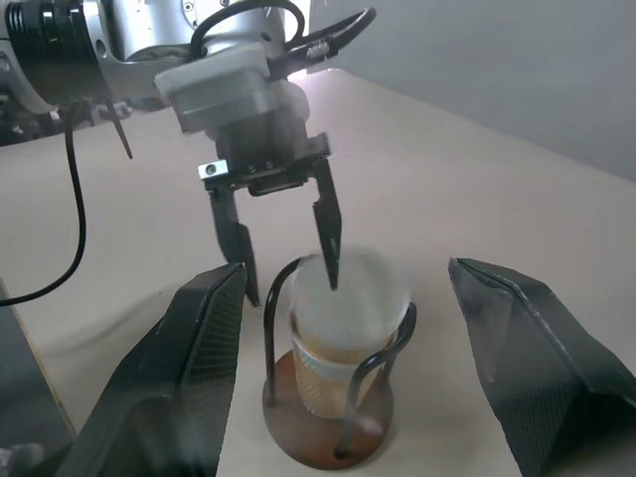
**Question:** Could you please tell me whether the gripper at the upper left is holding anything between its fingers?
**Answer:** No, its fingers are empty.

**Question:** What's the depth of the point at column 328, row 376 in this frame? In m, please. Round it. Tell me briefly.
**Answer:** Somewhere near 0.24 m.

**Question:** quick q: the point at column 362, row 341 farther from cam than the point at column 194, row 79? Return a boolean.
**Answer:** true

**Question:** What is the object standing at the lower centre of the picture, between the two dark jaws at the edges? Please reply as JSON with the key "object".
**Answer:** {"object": "a cup in a holder with a round brown base and dark curved rods"}

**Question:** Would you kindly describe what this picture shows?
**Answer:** A robot arm with a dark two-fingered gripper reaches over a pale surface towards a cup in a holder with a round brown base, with two dark gripper jaws in the foreground.

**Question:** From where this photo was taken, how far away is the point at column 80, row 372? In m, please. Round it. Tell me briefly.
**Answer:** Roughly 0.33 m from the viewpoint.

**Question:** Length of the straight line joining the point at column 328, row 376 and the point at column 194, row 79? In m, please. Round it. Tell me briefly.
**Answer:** About 0.18 m apart.

